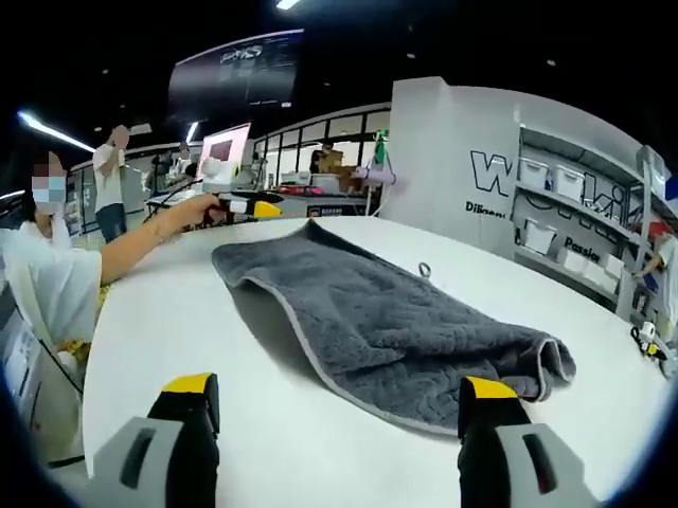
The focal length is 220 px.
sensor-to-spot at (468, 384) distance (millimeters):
87
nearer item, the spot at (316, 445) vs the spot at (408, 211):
spot at (316, 445)
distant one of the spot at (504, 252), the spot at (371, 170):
spot at (371, 170)
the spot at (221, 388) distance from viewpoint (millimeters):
161
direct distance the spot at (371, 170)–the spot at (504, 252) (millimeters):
1540
